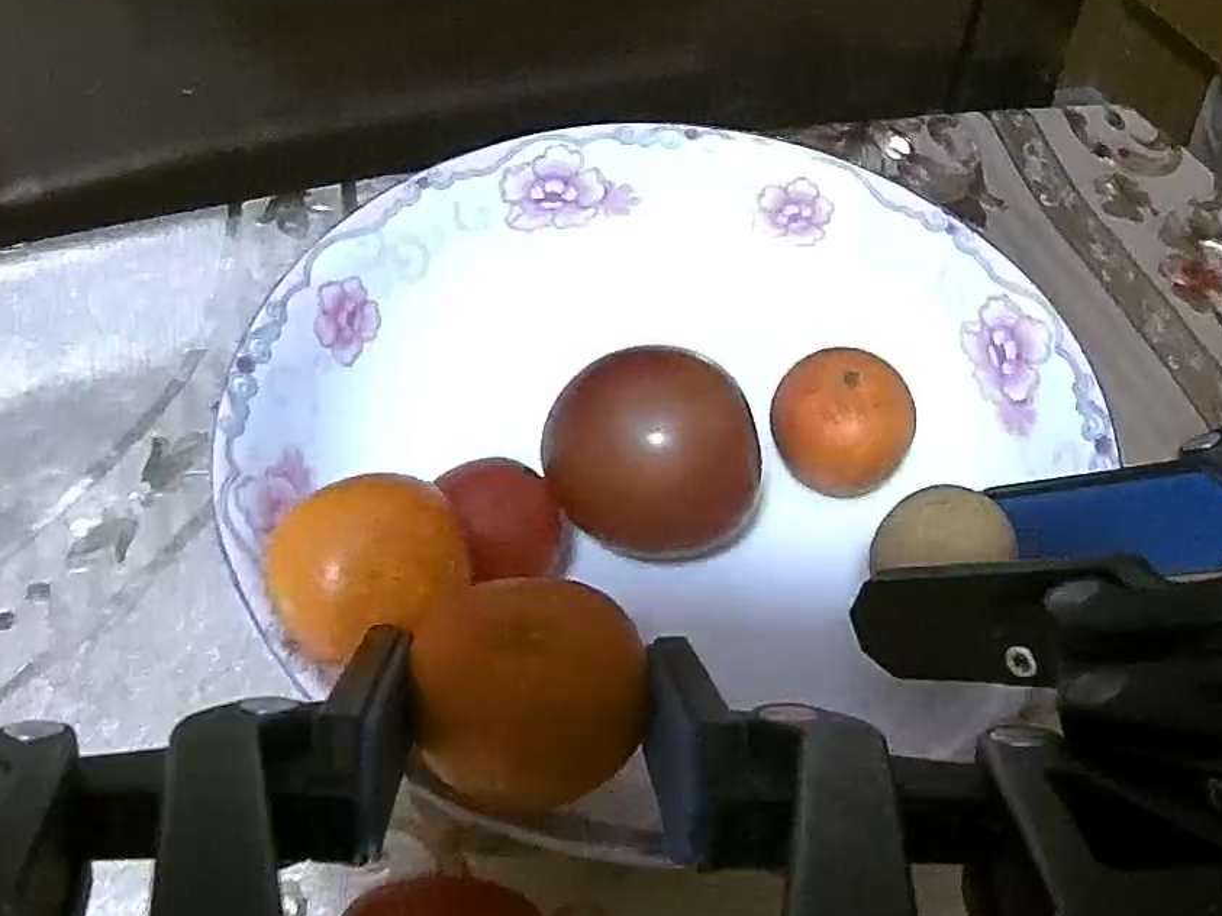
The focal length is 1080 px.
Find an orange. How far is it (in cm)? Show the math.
Location: (364, 550)
Edge pixels: (273, 605), (455, 516)
Apparent size = √((455 − 273)² + (605 − 516)²) = 203 px
Physical size ≈ 3.3 cm
Depth = focal length × physical size ÷ apparent size = 1080 × 3.3 ÷ 203 = 17.6 cm
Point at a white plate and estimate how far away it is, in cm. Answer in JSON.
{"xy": [421, 339], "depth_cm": 24.2}
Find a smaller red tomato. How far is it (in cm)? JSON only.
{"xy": [445, 915], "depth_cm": 15.0}
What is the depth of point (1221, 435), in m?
0.15
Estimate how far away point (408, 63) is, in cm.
27.4
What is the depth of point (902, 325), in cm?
24.0
